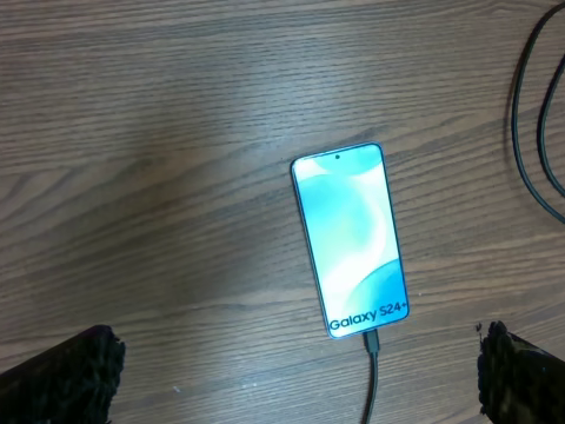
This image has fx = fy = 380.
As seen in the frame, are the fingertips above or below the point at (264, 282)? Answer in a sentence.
In the frame, the fingertips are below the point at (264, 282).
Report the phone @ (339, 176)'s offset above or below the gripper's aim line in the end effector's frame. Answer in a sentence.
For the arm to point straight at the phone @ (339, 176), its up/down shift in the gripper's own frame is 36 mm down.
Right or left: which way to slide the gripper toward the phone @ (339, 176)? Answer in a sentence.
To line up with the phone @ (339, 176), the gripper must shift right.
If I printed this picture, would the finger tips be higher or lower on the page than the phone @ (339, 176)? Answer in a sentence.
In the picture, the finger tips appear lower than the phone @ (339, 176).
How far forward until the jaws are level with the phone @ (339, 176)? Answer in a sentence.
The along-axis distance from the fingertips to the phone @ (339, 176) works out to 217 mm.
